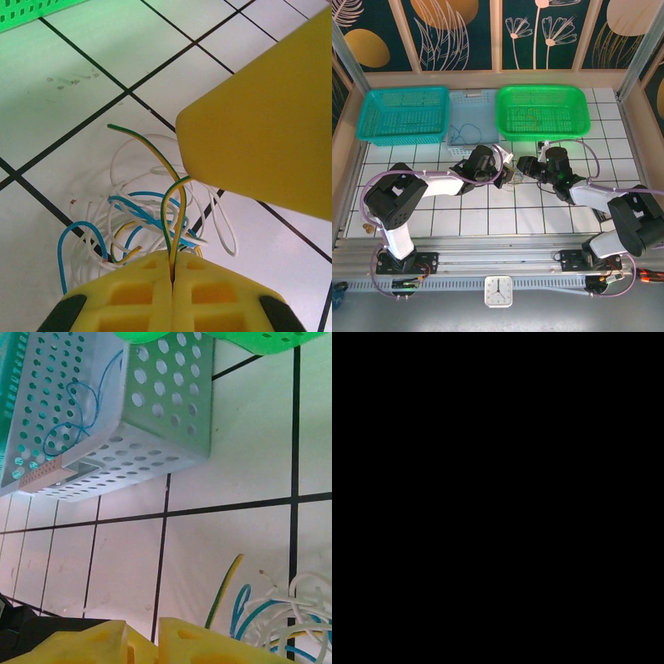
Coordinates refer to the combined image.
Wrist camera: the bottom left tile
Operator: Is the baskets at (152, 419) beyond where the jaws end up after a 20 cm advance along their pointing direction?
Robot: Nope
